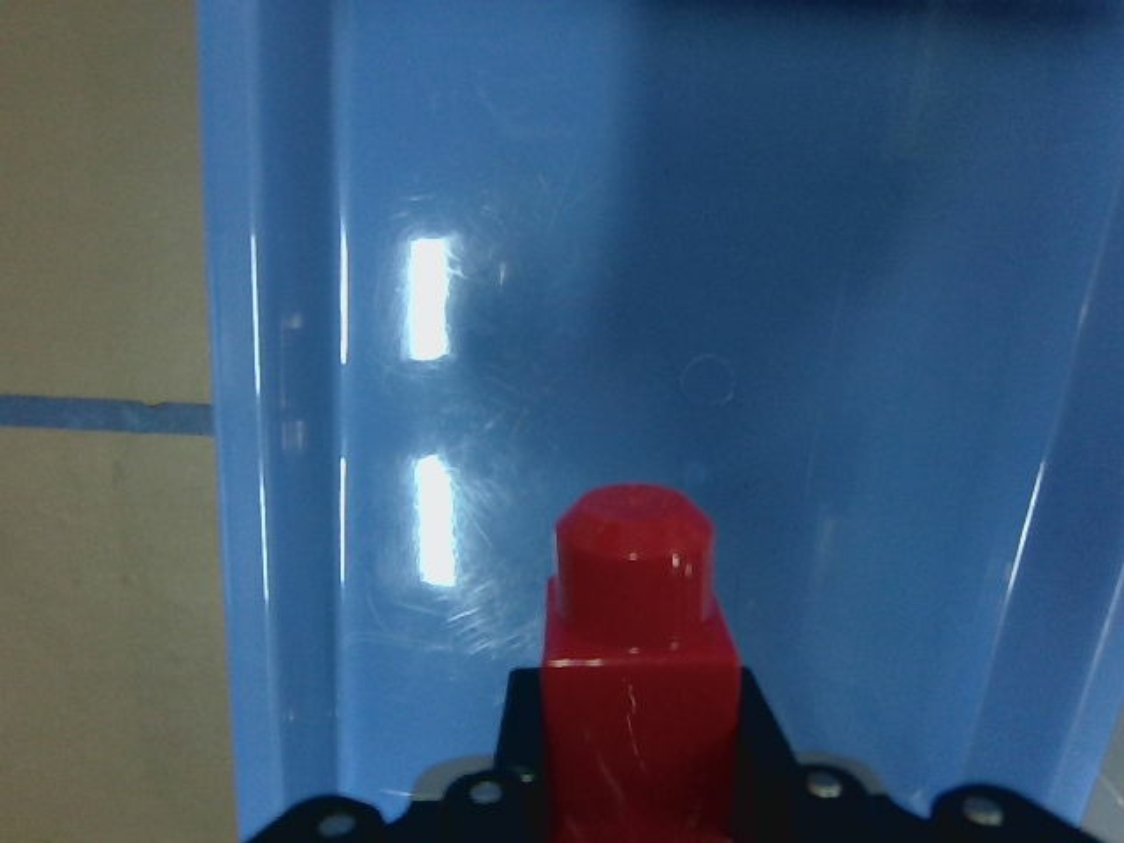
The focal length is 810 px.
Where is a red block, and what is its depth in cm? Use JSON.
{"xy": [641, 666], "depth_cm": 13.0}
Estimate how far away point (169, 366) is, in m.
0.231
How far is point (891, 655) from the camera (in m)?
0.266
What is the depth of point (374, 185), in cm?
21.8
